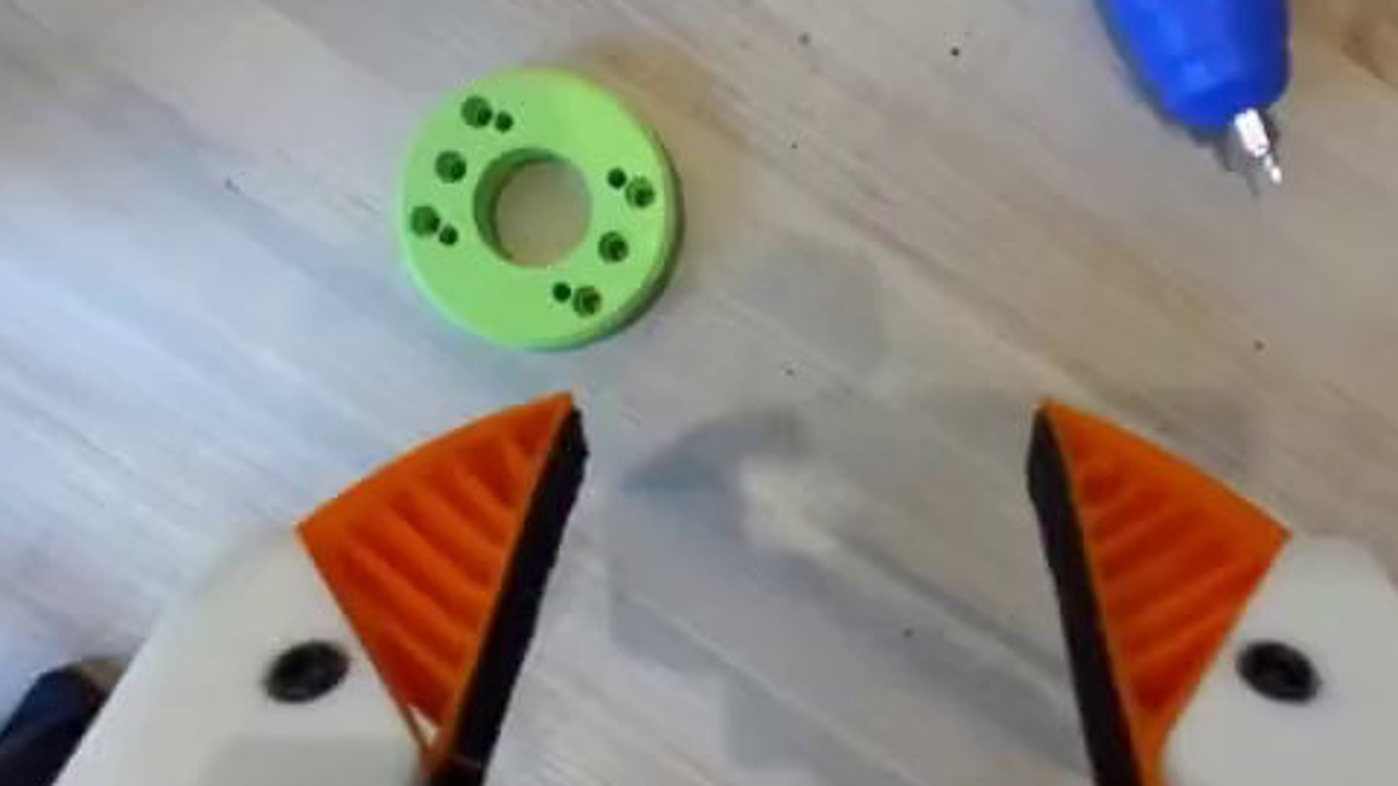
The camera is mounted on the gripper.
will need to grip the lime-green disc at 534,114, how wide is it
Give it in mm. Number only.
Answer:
89
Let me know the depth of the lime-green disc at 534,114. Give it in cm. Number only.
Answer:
33.9
